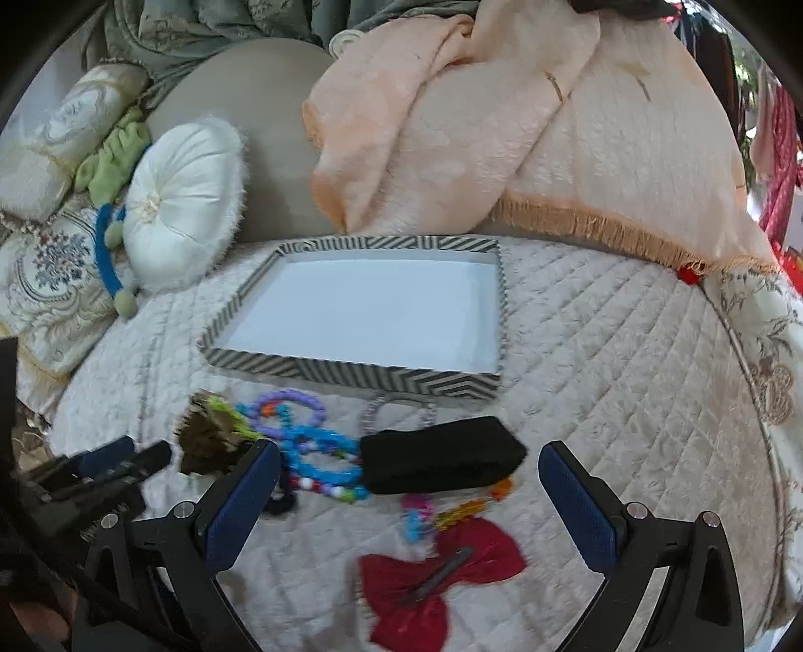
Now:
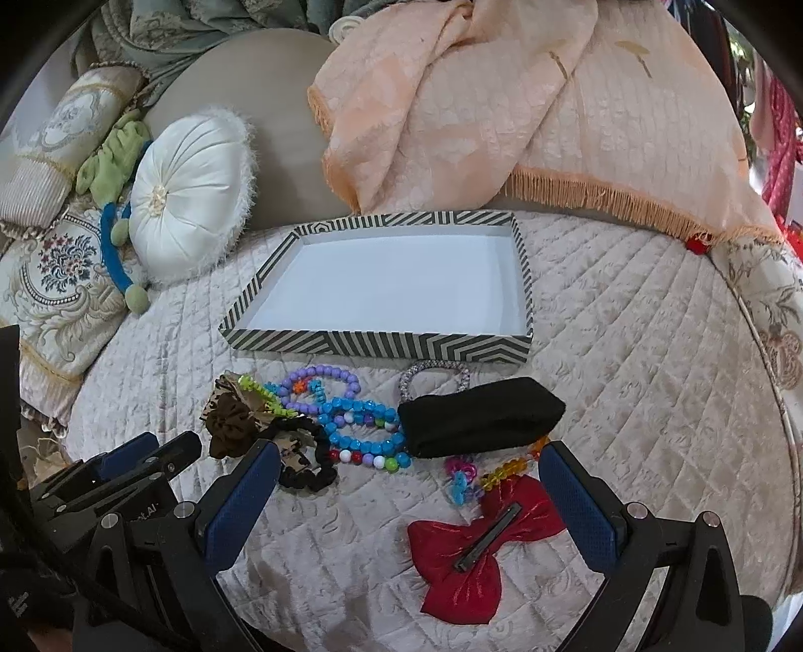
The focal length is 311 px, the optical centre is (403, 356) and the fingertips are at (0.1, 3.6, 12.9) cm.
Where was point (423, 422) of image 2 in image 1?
[382, 457]
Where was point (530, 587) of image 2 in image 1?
[480, 627]
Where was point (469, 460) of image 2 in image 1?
[426, 497]
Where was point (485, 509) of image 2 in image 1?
[438, 548]
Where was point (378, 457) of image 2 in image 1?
[336, 487]
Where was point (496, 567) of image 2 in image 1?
[446, 605]
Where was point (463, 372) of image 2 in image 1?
[429, 406]
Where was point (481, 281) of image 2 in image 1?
[457, 310]
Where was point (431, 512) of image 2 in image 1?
[383, 547]
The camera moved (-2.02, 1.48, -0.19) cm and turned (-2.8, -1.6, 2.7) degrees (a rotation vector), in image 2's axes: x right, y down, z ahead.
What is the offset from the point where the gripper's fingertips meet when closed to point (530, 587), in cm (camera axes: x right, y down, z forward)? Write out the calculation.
Same point in image 1: (480, 627)
Lens distortion: too large to triangulate
Estimated depth ≈ 14.3 cm
Right of the camera ≈ 8.0 cm
Down from the camera ≈ 14.6 cm
Offset = (right, down, depth) − fingertips = (8.0, 14.6, 14.3) − (0.1, 3.6, 12.9) = (7.9, 11.0, 1.4) cm
Would closing now pinch that exact spot? no
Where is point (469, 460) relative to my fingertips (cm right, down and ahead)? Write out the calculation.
Same point in image 1: (426, 497)
Lens distortion: small
With the camera's turn undone = (426, 497) rotated by (2.8, 1.6, -2.7) degrees = (440, 478)
Parallax in x = 440 − 469 = -29 px
Pixels from centre = 440 − 403 = 37 px
Depth = (focal length × move right − pixels from centre × move ahead) / parallax = (311 × (-2.02) − 37 × (-0.19)) / (-29) = (-628.22 − (-7.03)) / (-29) = -621.19 / (-29) = 21.4 cm
Right of the camera ≈ 4.8 cm
Down from the camera ≈ 7.6 cm
Offset = (right, down, depth) − fingertips = (4.8, 7.6, 21.4) − (0.1, 3.6, 12.9) = (4.7, 4.0, 8.5) cm
Would closing now pinch that exact spot? no
